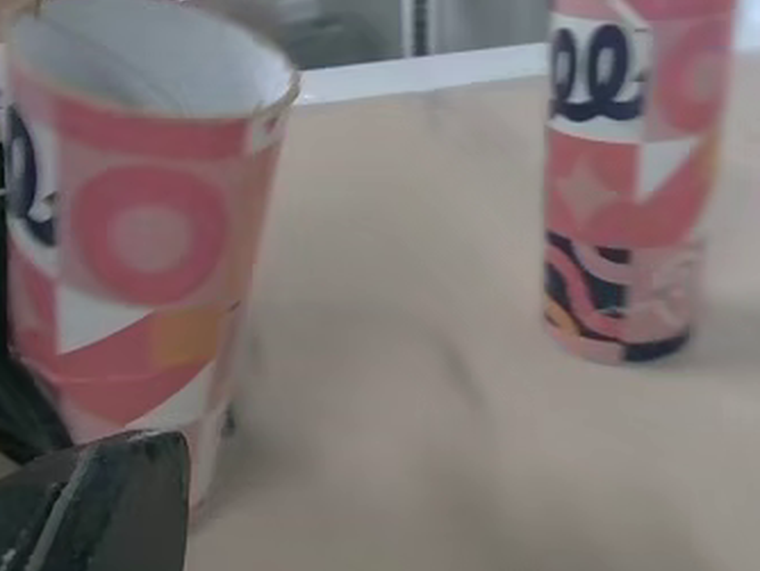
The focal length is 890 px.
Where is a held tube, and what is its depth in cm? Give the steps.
Pixel: (137, 262)
Edge pixels: (8, 214), (252, 267)
Apparent size = sqrt((252 - 8)^2 + (267 - 214)^2) = 250 px
True size: about 6.4 cm
Distance = focal length * true size / apparent size = 890 * 6.4 / 250 = 22.8 cm
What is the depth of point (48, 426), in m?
0.263
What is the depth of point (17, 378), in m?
0.267
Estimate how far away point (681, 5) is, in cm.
29.6
